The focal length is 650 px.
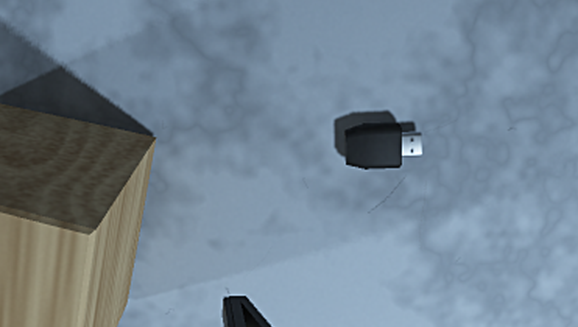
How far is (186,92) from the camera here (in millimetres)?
206

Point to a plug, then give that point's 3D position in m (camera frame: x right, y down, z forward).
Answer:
(380, 145), at (0.029, -0.006, 0.205)

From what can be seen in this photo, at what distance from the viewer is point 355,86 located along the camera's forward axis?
206mm

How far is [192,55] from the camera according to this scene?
0.202 meters

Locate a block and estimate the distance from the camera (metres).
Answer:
[13, 249], 0.141 metres

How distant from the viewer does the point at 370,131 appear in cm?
20.4

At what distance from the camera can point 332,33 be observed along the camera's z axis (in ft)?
0.657
